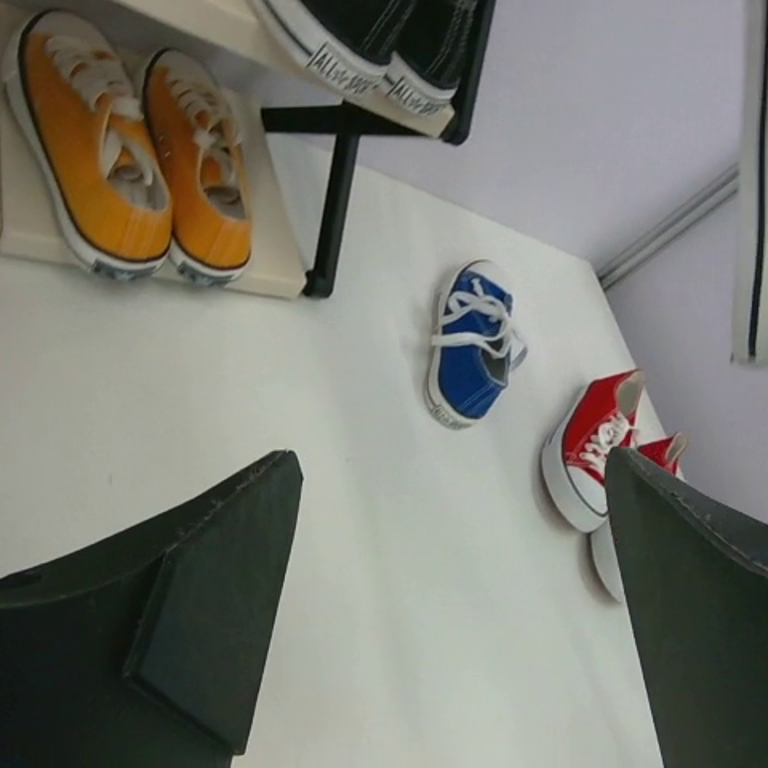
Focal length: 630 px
If the black shoe seen at 340,39 were moved halfway toward the orange shoe seen at 74,103, would it then be left of the orange shoe seen at 74,103 in the camera's view?
(1) yes (2) no
2
If the black shoe seen at 340,39 and the orange shoe seen at 74,103 traded places in a tray, with the black shoe seen at 340,39 moving to where the orange shoe seen at 74,103 is, which way in the image would the black shoe seen at 340,39 move, right or left?
(1) left (2) right
1
